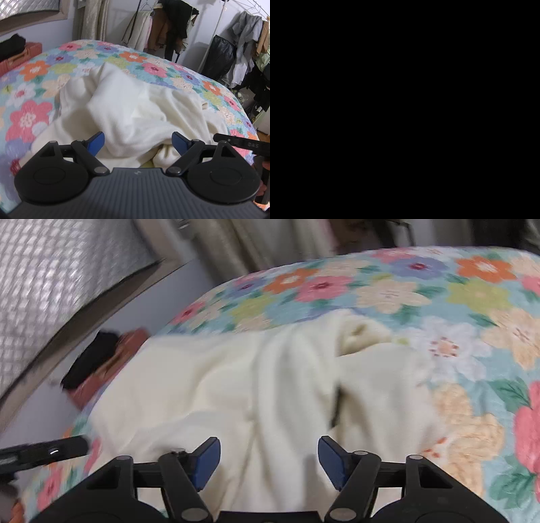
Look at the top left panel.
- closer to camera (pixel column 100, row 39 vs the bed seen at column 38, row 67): the bed seen at column 38, row 67
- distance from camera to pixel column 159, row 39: 1.030m
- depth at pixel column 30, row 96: 0.323m
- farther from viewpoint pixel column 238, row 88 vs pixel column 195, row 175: pixel column 238, row 88
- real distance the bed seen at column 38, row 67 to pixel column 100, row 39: 0.920m
